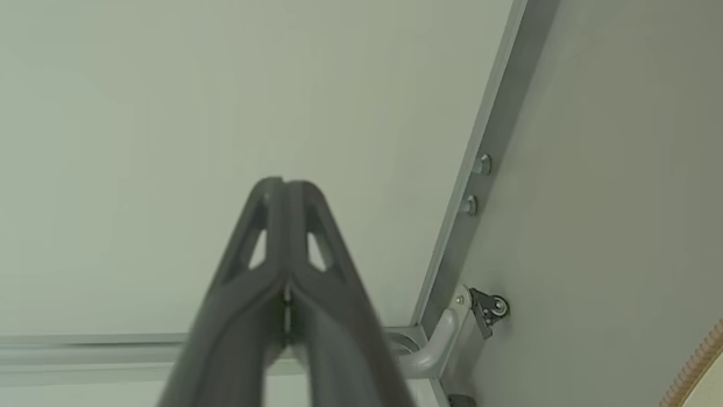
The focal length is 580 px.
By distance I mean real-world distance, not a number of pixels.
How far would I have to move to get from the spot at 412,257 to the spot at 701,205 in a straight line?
About 50.9 centimeters
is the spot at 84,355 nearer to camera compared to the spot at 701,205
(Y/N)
N
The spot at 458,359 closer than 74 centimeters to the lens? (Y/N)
N
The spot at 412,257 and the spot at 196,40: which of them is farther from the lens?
The spot at 412,257
